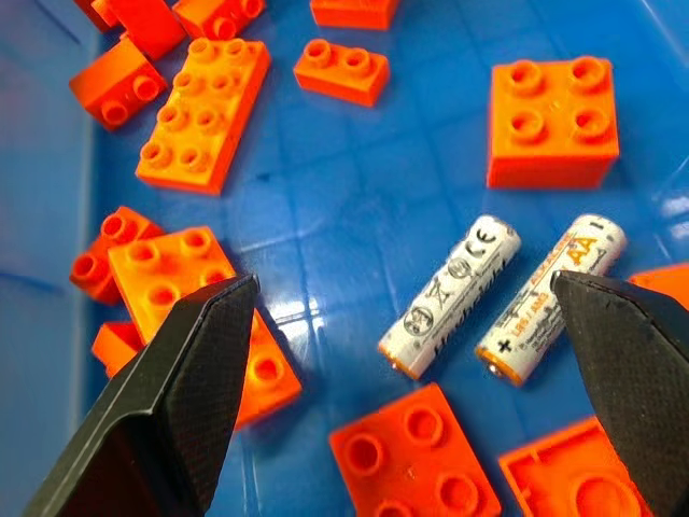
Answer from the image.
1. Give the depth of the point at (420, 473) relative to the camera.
About 0.103 metres
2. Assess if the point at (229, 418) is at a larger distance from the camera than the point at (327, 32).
Nope
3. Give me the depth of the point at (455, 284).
About 0.118 metres
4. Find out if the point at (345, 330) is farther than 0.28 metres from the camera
Nope
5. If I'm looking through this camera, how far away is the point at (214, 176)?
About 0.155 metres
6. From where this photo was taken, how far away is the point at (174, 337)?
About 0.071 metres
